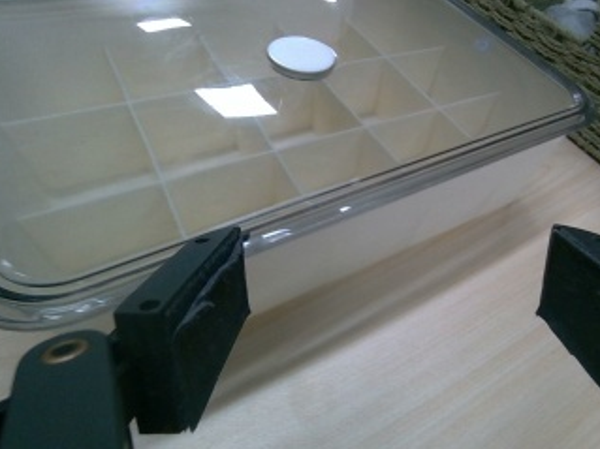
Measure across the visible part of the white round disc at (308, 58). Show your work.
True size ≈ 3.4 cm
Edges: (269, 58), (335, 58)
Size in the image = 335 - 269 = 66 px
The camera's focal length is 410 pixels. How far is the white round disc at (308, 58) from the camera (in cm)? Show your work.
Distance = focal length × true size / size in the image = 410 × 3.4 / 66 = 21.1 cm
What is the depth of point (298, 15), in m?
0.30
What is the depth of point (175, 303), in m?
0.07
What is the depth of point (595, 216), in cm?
29.8
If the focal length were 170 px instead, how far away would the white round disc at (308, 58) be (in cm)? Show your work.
Distance = focal length × true size / size in the image = 170 × 3.4 / 66 = 8.8 cm
